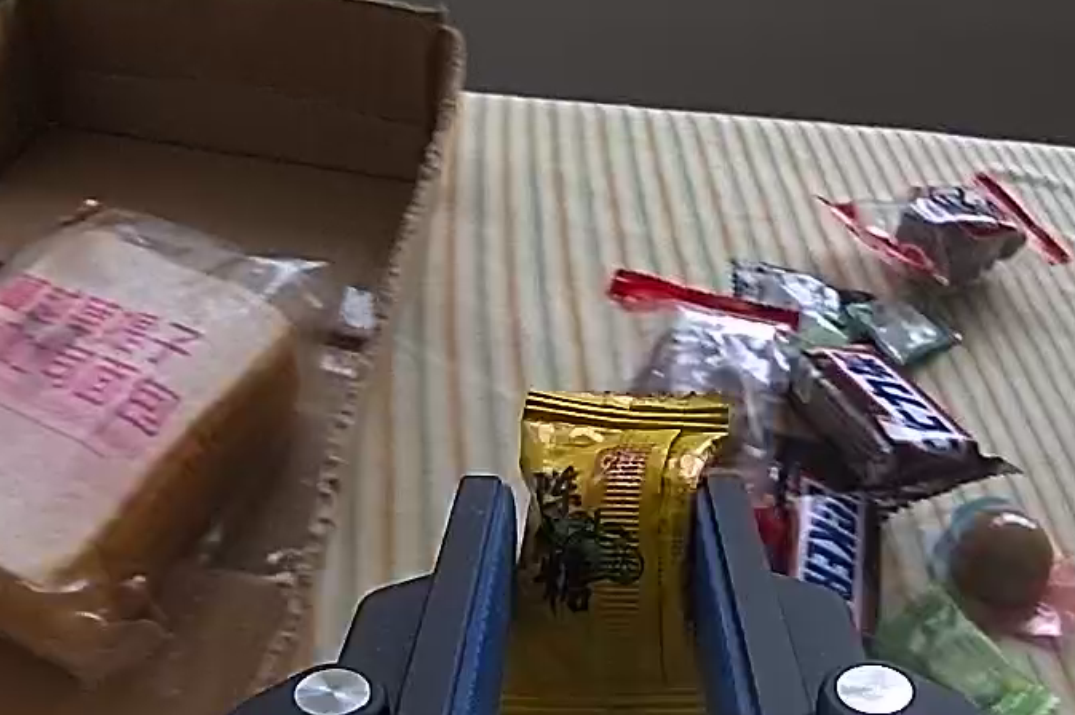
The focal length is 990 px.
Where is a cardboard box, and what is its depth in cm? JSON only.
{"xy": [278, 117], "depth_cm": 32.3}
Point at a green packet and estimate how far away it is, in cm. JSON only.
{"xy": [925, 635], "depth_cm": 22.2}
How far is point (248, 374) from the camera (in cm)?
21.1
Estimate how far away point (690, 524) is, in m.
0.114
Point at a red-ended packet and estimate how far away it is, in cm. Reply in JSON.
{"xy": [943, 232], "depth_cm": 31.6}
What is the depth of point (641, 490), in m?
0.116
